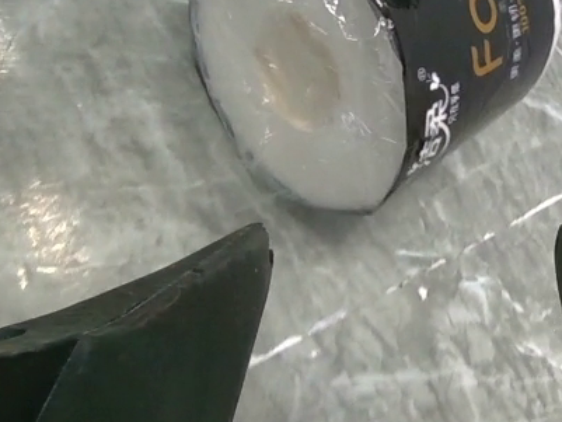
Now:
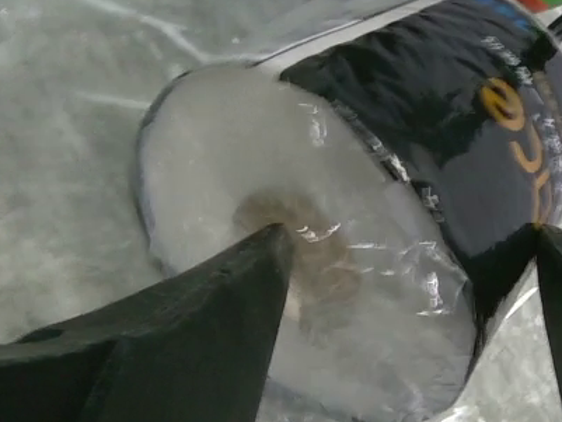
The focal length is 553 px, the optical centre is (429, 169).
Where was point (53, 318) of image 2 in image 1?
[148, 143]
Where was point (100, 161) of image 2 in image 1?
[177, 42]
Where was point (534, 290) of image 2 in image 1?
out of view
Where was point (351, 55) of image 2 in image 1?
moved
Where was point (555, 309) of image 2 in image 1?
on the gripper
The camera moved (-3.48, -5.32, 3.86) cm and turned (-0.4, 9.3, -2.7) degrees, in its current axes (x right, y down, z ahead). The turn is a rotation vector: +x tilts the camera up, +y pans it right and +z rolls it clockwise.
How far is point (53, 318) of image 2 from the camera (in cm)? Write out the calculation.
Match in image 1: (148, 143)
Lens distortion: small
With the camera's turn undone = (148, 143) rotated by (0.4, -9.3, 2.7) degrees = (25, 119)
Disparity in y = 119 - 318 = -199 px
Pixels from centre = 119 - 169 = -50 px
Depth = (focal length × move down - pixels from centre × move ahead) / disparity = (553 × (-5.32) - (-50) × 3.86) / (-199) = (-2941.96 - (-193)) / (-199) = -2748.96 / (-199) = 13.8 cm
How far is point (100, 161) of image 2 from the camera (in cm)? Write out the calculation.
Match in image 1: (177, 42)
Lens distortion: small
With the camera's turn undone = (177, 42) rotated by (0.4, -9.3, 2.7) degrees = (66, 11)
Disparity in y = 11 - 161 = -150 px
Pixels from centre = 11 - 169 = -158 px
Depth = (focal length × move down - pixels from centre × move ahead) / disparity = (553 × (-5.32) - (-158) × 3.86) / (-150) = (-2941.96 - (-609.88)) / (-150) = -2332.08 / (-150) = 15.5 cm
